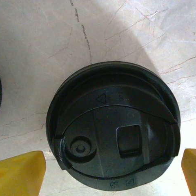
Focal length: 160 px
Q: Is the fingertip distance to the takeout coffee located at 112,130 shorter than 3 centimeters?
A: yes
